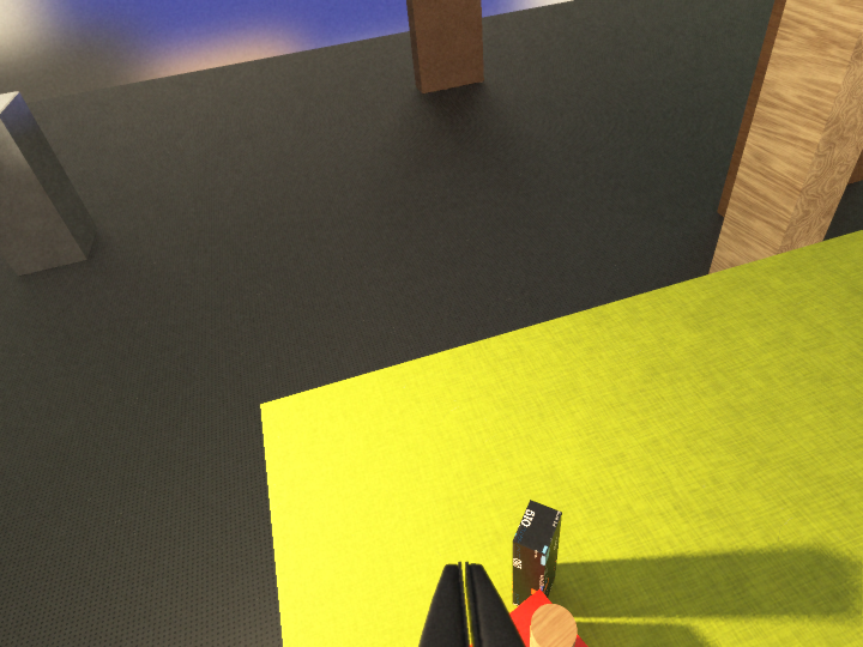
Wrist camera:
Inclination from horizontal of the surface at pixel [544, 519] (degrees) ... 0 degrees
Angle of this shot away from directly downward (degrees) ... 49 degrees
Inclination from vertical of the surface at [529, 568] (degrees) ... 0 degrees
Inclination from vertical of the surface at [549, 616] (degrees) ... 90 degrees
